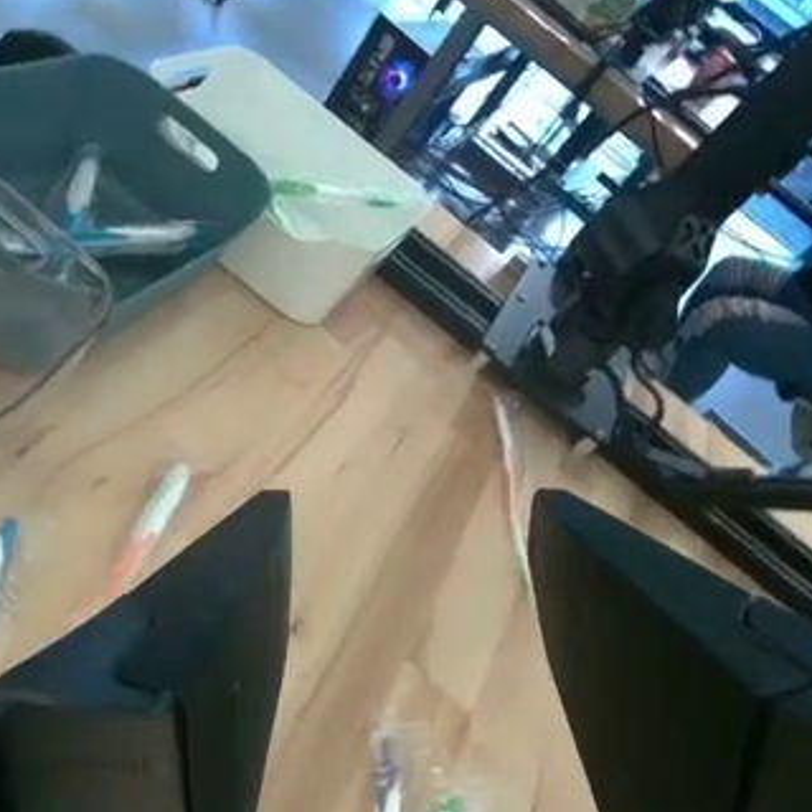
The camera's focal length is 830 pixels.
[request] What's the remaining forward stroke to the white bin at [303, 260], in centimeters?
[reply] 43.2 cm or so.
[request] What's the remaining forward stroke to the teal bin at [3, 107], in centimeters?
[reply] 37.5 cm or so.
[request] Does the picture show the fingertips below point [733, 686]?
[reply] No.
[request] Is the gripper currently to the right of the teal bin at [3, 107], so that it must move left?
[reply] Yes.
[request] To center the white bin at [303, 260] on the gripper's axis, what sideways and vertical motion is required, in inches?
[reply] The gripper should go 1.7 in to the left and 2.4 in down.
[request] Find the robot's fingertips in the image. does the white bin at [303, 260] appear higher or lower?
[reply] The white bin at [303, 260] is higher in the image.
